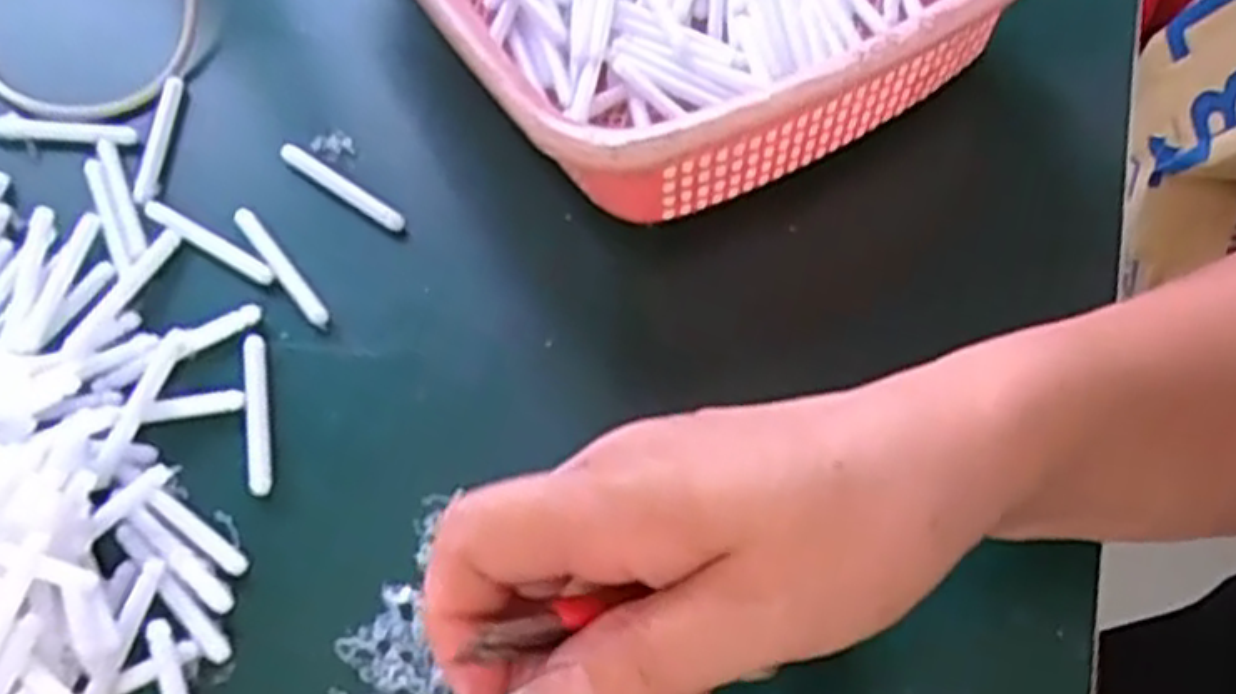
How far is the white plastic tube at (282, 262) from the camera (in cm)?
39.3
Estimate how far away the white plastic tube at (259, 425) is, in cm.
36.9
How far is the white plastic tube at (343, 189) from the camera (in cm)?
40.8
